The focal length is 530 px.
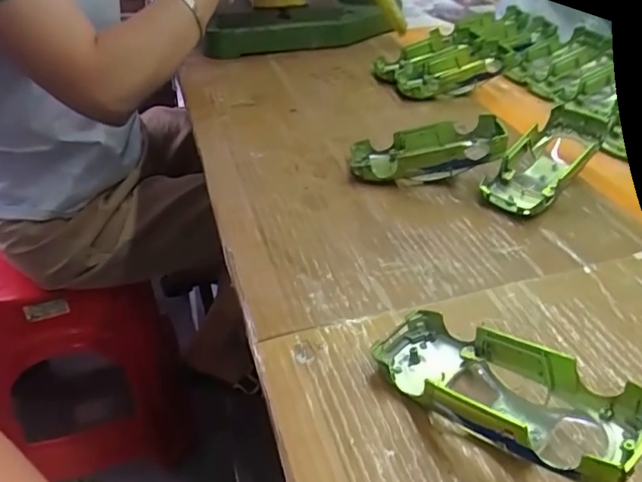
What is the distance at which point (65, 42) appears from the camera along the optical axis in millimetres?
552

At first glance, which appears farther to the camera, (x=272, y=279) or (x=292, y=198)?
(x=292, y=198)

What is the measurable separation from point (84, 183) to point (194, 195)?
5.88 inches

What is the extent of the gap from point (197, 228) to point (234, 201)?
416 millimetres

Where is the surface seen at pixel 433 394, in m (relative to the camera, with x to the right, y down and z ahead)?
(0.056, 0.077, 0.264)

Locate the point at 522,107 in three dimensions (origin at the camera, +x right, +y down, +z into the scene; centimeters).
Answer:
(23.8, -15.8, 62.5)

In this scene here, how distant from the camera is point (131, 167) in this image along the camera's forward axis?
76.4cm

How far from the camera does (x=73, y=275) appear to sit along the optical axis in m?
0.765

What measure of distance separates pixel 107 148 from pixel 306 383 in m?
0.569

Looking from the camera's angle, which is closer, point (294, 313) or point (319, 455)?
point (319, 455)

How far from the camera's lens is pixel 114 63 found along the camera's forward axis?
1.881 ft

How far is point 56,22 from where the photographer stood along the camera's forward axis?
525 mm

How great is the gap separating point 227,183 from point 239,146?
2.70 inches

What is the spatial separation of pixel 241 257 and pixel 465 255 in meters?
0.162

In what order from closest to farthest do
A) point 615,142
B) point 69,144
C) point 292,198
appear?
1. point 292,198
2. point 615,142
3. point 69,144

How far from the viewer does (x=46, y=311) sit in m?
0.827

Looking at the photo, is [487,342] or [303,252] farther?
[303,252]

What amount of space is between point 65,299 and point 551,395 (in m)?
0.755

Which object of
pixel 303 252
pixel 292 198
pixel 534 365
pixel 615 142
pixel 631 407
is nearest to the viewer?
pixel 631 407

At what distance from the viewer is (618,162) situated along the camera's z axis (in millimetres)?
517

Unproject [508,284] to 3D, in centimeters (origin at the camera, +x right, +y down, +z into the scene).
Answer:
(12.8, 3.0, 36.0)

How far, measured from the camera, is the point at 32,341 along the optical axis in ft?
2.785

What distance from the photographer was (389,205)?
0.435 m
